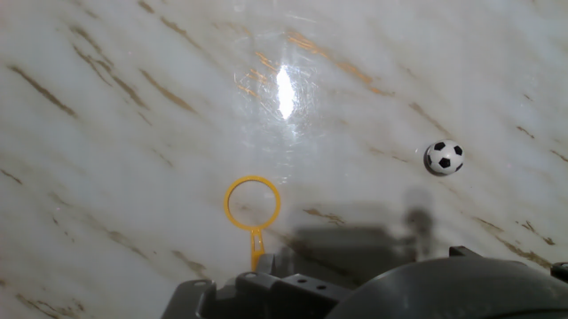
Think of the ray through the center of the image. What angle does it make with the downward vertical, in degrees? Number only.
1
